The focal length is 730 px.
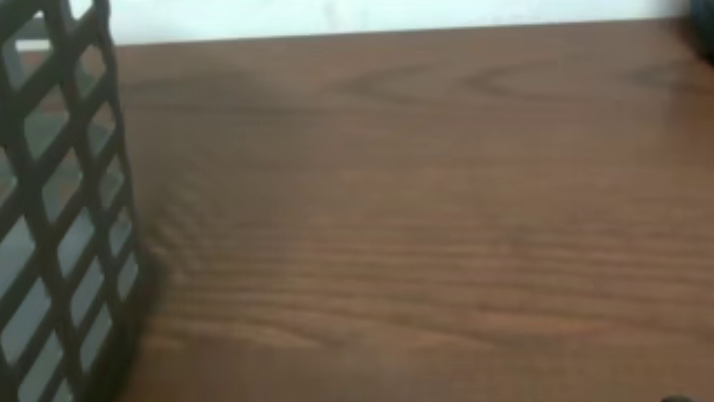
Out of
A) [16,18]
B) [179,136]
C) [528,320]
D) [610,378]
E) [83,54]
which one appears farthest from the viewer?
[179,136]

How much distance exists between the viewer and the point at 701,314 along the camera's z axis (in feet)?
1.070

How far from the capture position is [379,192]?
16.41 inches

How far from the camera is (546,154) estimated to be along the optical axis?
43.7cm

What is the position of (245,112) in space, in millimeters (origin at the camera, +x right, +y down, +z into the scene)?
(-79, -63, 506)

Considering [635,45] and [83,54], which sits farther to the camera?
[635,45]

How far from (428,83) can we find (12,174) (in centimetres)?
37.0

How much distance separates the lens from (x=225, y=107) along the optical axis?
20.11 inches

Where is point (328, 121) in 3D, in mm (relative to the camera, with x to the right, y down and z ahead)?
(-20, -54, 486)

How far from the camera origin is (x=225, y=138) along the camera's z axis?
0.475 meters

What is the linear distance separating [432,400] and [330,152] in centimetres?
19.9

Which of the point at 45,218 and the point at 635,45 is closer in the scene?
the point at 45,218

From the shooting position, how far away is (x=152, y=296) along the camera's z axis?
0.354 m

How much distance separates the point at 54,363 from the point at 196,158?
243mm

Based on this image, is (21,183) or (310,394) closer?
(21,183)

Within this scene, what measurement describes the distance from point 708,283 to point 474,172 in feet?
0.453

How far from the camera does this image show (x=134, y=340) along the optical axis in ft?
1.080

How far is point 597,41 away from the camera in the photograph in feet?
1.853

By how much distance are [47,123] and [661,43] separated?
1.570 feet

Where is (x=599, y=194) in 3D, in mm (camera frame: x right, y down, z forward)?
(131, -4, 402)

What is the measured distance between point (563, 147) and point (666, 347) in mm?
161

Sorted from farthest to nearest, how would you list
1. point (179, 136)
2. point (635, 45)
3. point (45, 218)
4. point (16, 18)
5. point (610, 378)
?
point (635, 45) → point (179, 136) → point (610, 378) → point (45, 218) → point (16, 18)

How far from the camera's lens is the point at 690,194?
1.305 ft
